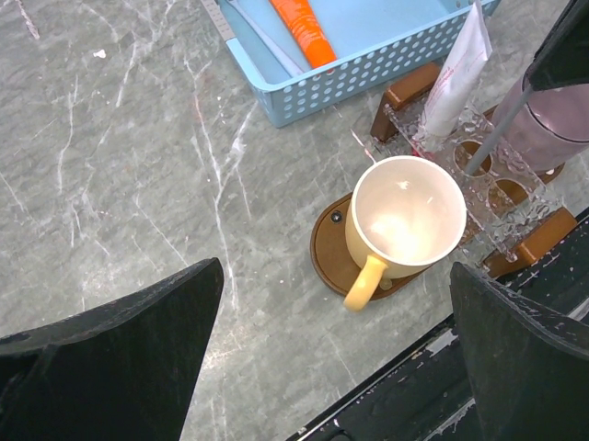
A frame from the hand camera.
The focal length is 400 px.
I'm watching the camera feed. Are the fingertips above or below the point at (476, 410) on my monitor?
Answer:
Above.
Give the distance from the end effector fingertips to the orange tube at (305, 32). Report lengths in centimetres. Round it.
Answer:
About 36cm.
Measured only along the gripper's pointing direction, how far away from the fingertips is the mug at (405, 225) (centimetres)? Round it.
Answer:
About 15cm.
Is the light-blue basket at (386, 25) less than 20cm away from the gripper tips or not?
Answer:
No.
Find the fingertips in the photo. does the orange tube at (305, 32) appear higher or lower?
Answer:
Higher.
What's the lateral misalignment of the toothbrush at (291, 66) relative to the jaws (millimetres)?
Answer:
Left 64mm.
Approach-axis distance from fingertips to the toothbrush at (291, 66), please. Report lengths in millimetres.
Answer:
About 330mm.
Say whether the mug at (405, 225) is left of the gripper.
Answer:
No.
